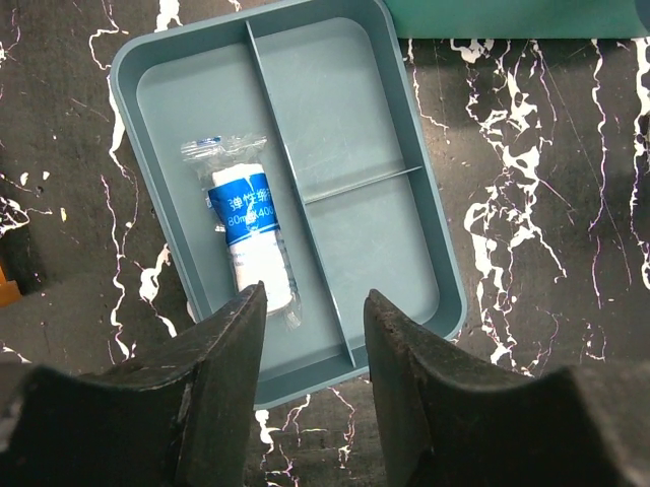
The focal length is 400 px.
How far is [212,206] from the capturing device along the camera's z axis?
226mm

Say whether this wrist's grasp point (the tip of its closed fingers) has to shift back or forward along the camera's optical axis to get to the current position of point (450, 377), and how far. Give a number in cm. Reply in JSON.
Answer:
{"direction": "back", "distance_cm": 8.3}

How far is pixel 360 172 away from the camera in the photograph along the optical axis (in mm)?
253

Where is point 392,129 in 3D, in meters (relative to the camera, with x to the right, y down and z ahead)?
(0.048, -0.074, 0.253)

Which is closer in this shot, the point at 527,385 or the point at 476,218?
the point at 527,385

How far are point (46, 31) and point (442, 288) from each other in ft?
0.921

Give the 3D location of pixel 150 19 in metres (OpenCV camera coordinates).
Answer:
(-0.097, -0.131, 0.228)

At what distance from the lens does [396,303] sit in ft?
0.870

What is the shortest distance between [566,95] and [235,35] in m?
0.223

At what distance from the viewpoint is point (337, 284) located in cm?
25.8

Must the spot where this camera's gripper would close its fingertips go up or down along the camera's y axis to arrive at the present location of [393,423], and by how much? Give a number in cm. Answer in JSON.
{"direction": "down", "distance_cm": 2.3}

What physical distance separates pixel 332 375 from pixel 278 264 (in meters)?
0.075

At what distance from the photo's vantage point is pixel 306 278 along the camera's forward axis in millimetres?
255

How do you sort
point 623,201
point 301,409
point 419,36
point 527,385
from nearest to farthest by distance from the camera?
point 527,385
point 419,36
point 301,409
point 623,201

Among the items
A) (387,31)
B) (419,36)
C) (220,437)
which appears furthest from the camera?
(419,36)

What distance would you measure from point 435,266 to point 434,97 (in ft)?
0.360

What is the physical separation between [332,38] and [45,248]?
21.3cm

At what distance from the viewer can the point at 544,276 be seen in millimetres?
281

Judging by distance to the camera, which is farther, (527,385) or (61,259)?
(61,259)

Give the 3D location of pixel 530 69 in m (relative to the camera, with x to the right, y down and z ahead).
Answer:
(0.143, -0.119, 0.265)

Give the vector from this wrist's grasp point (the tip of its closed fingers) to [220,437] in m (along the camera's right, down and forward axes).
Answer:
(-0.020, 0.024, -0.061)

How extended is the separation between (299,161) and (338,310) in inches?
3.88

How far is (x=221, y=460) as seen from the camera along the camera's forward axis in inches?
3.54

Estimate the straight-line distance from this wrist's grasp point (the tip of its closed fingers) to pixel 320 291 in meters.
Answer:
0.108

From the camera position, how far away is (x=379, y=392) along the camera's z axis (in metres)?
0.115

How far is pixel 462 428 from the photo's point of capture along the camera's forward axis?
0.169ft

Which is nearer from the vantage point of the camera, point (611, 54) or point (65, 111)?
point (65, 111)
